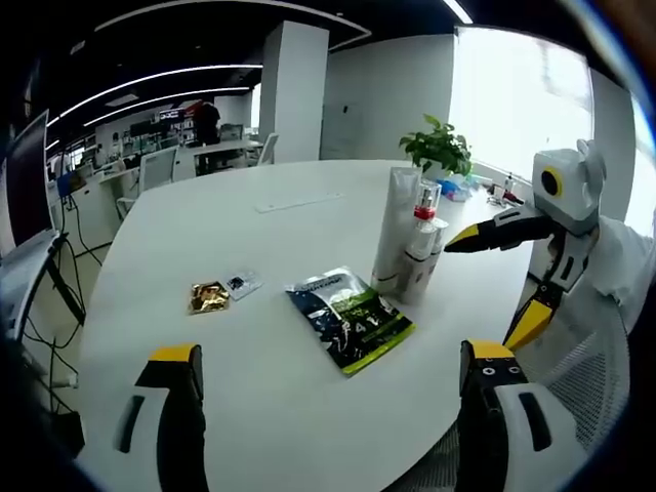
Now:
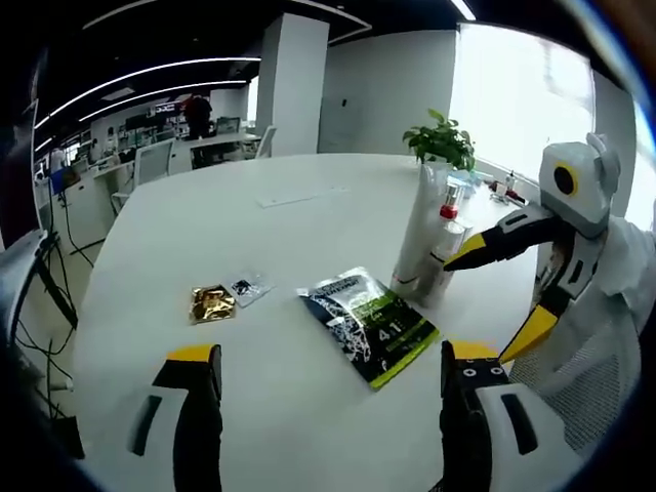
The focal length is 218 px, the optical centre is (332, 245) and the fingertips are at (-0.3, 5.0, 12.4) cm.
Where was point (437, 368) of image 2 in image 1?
[414, 360]
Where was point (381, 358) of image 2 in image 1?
[356, 348]
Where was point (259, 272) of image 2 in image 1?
[252, 270]
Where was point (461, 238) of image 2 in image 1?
[435, 237]
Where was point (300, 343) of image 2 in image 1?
[284, 332]
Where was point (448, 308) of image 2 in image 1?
[428, 304]
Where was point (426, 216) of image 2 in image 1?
[398, 218]
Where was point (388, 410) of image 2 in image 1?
[363, 397]
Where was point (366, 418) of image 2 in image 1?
[338, 402]
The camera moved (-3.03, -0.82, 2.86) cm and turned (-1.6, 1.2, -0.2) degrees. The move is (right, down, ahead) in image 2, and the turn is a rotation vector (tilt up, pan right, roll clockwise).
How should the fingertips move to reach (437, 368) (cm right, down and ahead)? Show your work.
In image 1: (414, 360)
Lens distortion: too large to triangulate
Estimated depth ≈ 19.8 cm
Right of the camera ≈ 12.0 cm
Down from the camera ≈ 14.1 cm
Offset = (right, down, depth) − fingertips = (12.0, 14.1, 19.8) − (-0.3, 5.0, 12.4) = (12.3, 9.1, 7.4) cm
Between the fingers? no
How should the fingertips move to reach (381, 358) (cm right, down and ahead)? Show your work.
In image 1: (356, 348)
Lens distortion: too large to triangulate
Estimated depth ≈ 20.9 cm
Right of the camera ≈ 5.4 cm
Down from the camera ≈ 12.3 cm
Offset = (right, down, depth) − fingertips = (5.4, 12.3, 20.9) − (-0.3, 5.0, 12.4) = (5.7, 7.3, 8.5) cm
Between the fingers? no
